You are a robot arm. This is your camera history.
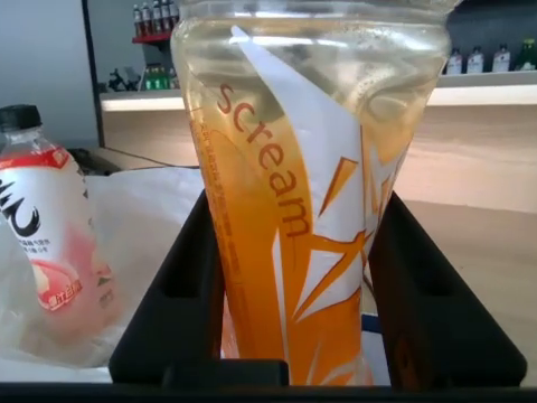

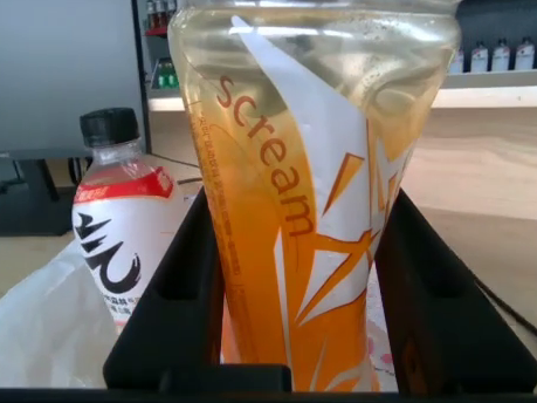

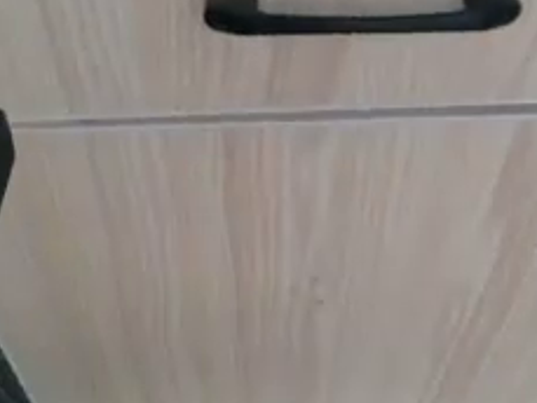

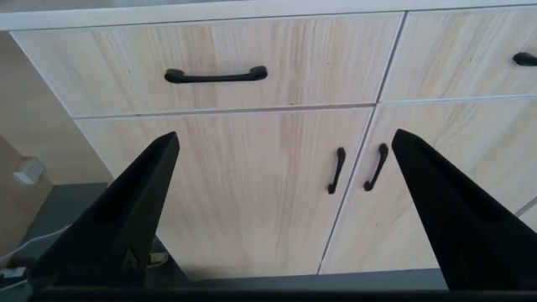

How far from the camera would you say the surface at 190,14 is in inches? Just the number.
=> 12.1
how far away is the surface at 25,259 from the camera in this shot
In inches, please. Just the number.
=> 43.6
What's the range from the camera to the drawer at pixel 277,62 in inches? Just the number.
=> 14.5
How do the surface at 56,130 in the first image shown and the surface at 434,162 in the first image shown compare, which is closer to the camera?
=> surface at 434,162 in the first image shown
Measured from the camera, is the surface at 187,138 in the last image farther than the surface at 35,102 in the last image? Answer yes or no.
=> No
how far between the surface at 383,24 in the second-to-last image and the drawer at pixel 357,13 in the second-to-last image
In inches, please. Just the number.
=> 0.7
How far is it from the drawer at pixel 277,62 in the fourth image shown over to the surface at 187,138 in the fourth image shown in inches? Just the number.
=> 8.3
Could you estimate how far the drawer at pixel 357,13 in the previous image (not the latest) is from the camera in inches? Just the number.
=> 13.5
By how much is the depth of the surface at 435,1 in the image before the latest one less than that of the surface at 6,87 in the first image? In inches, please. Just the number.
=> 12.3
